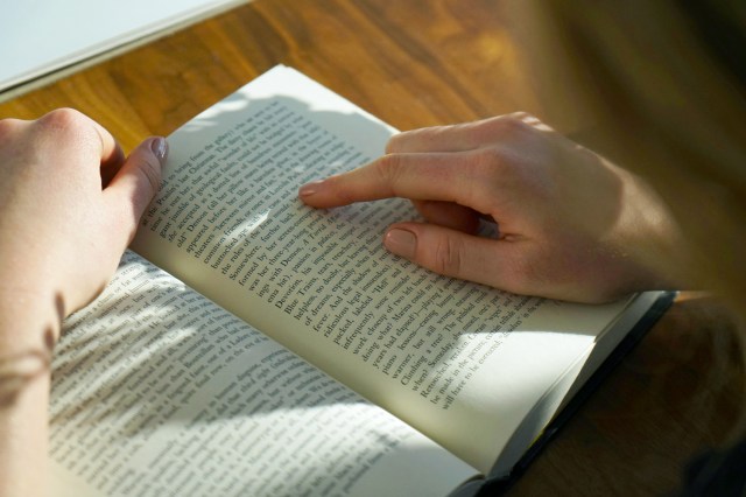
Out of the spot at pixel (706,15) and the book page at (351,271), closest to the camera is the spot at pixel (706,15).
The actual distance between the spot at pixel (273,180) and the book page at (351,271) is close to 7.0 centimeters.
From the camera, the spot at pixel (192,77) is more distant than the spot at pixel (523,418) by 18.1 centimeters.
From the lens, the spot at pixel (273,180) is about 69.4 centimeters away.
